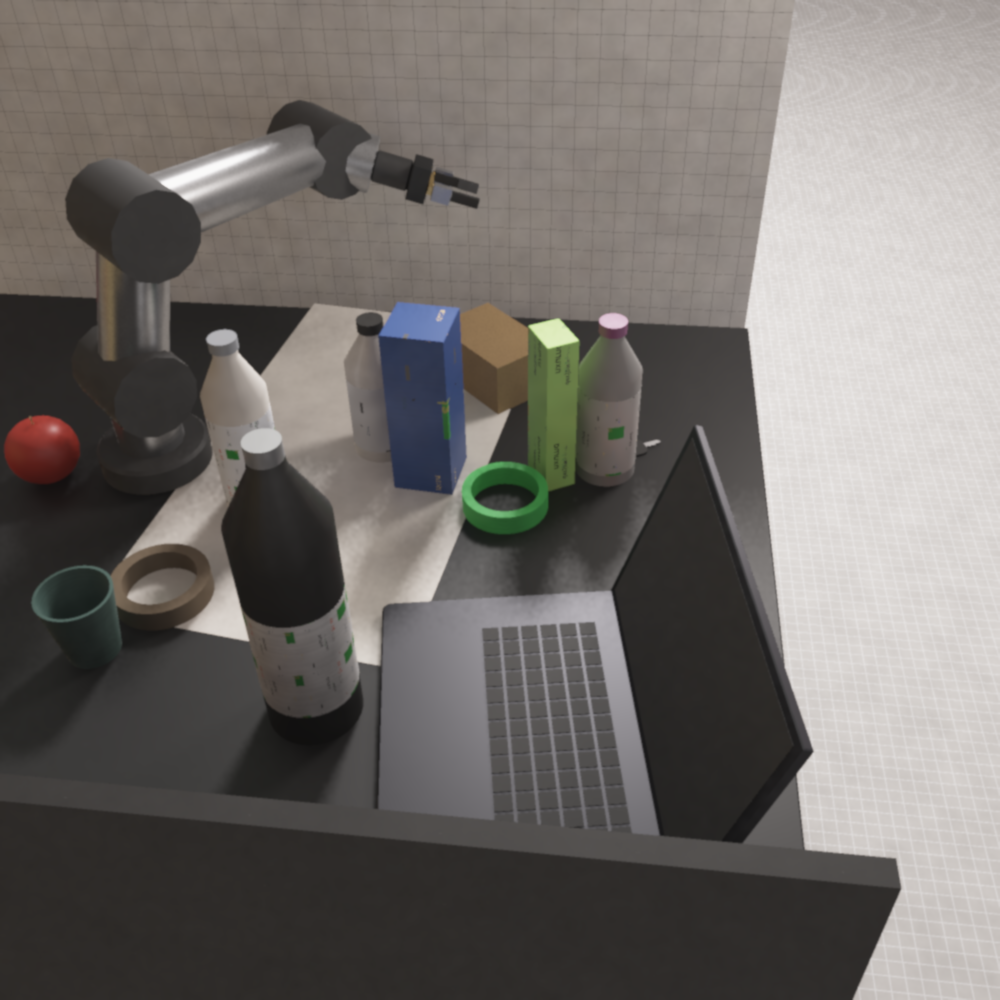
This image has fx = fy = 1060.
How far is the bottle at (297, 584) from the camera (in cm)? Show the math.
True size ≈ 8.5 cm
Opposite edges: (238, 599), (342, 573)
Apparent size = √((342 - 238)² + (599 - 573)²) = 107 px
Distance = focal length × true size / apparent size = 1060 × 8.5 / 107 = 84.2 cm
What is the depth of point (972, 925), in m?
1.531
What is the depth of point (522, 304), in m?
1.624
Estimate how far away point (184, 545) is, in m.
1.123
